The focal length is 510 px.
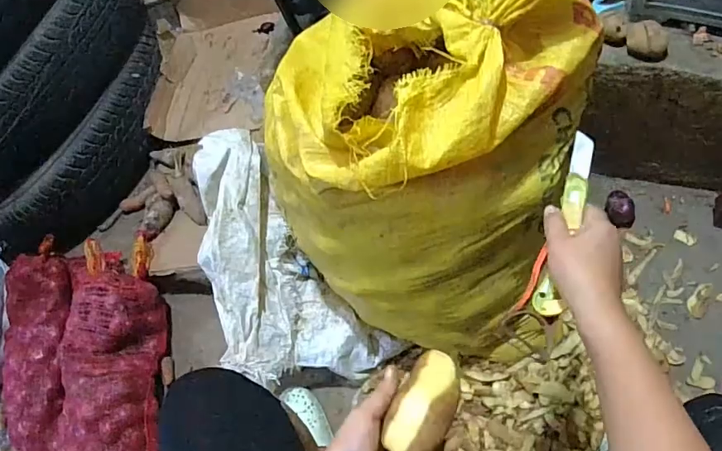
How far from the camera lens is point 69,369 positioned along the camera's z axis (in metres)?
0.928

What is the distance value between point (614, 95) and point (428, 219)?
0.452 metres

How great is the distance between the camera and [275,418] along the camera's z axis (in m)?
0.510

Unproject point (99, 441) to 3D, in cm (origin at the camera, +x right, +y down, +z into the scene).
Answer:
(-54.0, 40.2, 85.9)

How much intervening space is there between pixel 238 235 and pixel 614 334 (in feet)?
1.957

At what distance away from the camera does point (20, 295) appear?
41.38 inches

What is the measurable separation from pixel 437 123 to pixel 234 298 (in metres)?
0.466

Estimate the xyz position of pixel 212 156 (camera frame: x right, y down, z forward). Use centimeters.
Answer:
(-25.5, -12.6, 85.0)

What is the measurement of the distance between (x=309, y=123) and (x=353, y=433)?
0.367 m

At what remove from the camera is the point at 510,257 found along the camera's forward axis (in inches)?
25.39

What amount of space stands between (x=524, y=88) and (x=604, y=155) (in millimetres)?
489

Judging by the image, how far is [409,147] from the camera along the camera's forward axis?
48.6 centimetres

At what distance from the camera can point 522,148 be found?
0.561 meters

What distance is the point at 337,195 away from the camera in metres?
0.594

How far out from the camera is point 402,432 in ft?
1.216

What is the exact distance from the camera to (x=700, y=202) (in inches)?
35.10

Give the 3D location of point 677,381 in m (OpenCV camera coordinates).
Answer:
(0.570, 0.257, 0.756)
